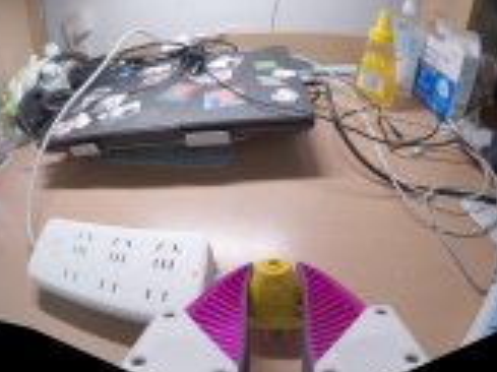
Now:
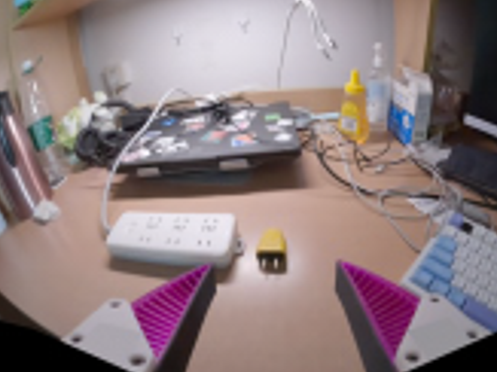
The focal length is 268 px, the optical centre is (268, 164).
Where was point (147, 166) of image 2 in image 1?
[83, 141]
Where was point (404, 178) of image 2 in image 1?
[445, 166]
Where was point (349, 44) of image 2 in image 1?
out of view
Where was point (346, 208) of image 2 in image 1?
[382, 216]
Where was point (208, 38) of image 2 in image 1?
out of view
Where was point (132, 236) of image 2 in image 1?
[55, 266]
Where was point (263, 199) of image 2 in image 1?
[254, 196]
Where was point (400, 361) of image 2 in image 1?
on the gripper
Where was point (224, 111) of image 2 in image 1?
[197, 56]
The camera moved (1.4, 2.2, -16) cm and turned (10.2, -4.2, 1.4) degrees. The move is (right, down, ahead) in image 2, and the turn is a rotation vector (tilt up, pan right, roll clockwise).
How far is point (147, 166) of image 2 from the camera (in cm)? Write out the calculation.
Same point in image 1: (83, 141)
Lens distortion: too large to triangulate
Depth by eye ≈ 42.6 cm
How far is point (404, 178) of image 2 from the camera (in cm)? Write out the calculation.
Same point in image 1: (445, 166)
Lens distortion: too large to triangulate
Depth by eye ≈ 42.2 cm
